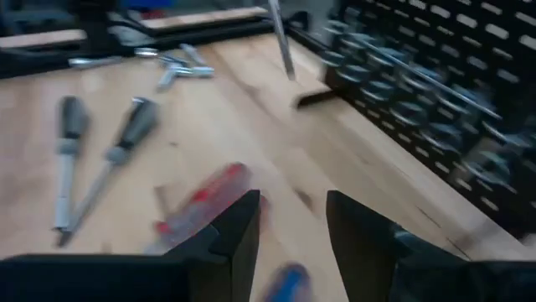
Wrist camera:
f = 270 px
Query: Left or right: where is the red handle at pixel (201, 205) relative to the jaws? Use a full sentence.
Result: To center on the red handle at pixel (201, 205), the arm must translate left.
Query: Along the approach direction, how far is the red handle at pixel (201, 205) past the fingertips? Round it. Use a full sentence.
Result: The gripper's remaining advance to be level with the red handle at pixel (201, 205) is 0.11 metres.
